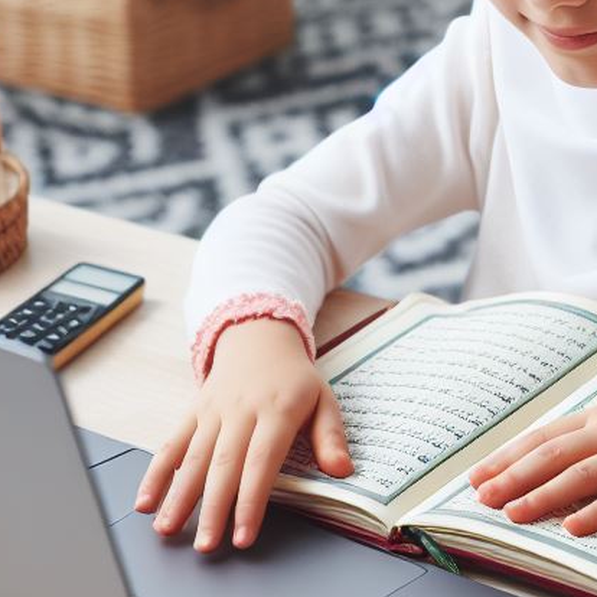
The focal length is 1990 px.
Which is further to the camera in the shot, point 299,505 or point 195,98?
point 195,98

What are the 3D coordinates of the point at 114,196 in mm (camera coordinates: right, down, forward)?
(-249, -139, 2722)

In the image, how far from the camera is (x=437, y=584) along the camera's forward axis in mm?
929

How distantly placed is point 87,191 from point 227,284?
5.31ft

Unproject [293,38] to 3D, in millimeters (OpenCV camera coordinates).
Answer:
(-9, -426, 3247)

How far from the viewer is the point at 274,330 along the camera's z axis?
1106 millimetres

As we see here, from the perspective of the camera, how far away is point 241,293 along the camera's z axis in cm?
114

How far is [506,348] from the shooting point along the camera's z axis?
108 cm

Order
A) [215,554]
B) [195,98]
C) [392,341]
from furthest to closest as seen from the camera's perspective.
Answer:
[195,98] > [392,341] > [215,554]

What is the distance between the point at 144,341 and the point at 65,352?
5cm

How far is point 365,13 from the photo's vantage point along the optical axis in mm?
3367

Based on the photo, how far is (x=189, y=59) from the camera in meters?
3.04

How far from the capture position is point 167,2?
9.70 ft

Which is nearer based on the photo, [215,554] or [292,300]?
[215,554]

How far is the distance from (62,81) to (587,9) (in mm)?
2089

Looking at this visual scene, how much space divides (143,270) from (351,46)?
1.99m

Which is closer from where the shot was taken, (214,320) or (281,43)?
(214,320)

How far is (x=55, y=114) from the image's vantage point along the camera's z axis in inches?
119

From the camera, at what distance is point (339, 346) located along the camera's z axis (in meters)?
1.14

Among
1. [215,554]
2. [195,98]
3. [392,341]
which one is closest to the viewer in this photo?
[215,554]

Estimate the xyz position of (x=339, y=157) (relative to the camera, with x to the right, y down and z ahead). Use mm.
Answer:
(27, -91, 1284)

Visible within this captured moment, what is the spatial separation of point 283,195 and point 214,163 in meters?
1.57

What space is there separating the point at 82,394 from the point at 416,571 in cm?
28
